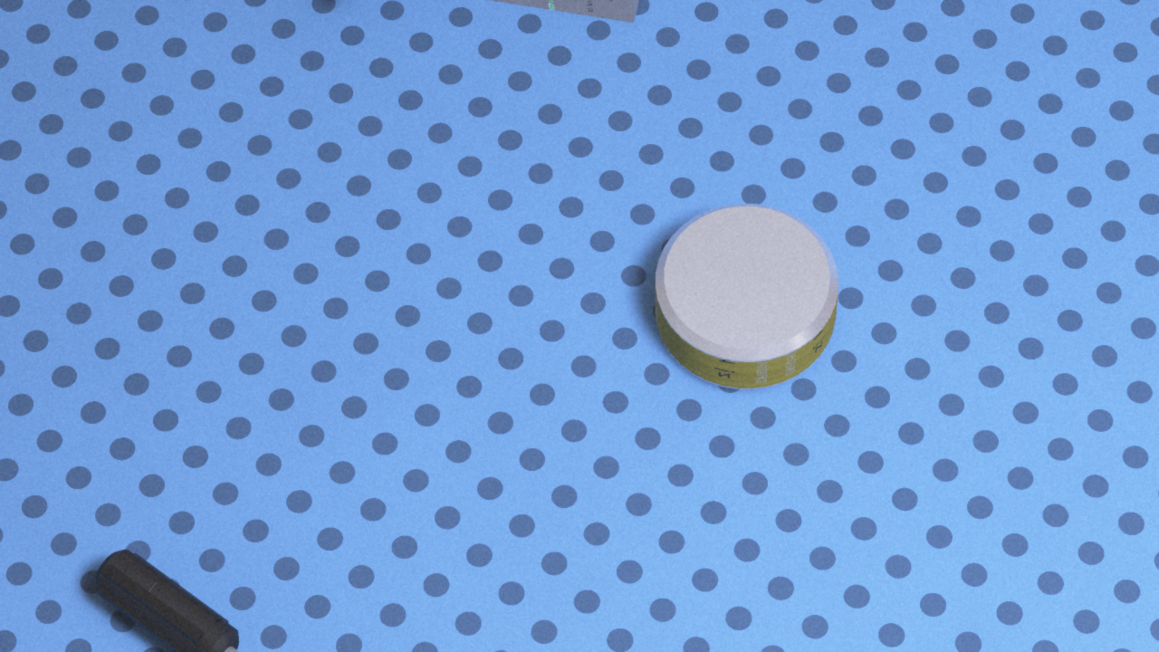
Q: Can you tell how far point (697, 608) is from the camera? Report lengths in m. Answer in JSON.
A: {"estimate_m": 1.65}
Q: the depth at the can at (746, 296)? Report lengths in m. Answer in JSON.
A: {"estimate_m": 1.69}
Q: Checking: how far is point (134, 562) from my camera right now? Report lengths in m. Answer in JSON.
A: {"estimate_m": 1.64}
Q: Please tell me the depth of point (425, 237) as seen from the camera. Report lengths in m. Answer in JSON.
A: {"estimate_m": 1.75}
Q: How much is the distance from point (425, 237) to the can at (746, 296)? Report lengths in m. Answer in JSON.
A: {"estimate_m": 0.17}
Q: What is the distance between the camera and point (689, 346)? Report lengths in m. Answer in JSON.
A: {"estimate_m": 1.69}
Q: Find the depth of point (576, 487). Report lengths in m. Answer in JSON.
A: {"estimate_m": 1.69}
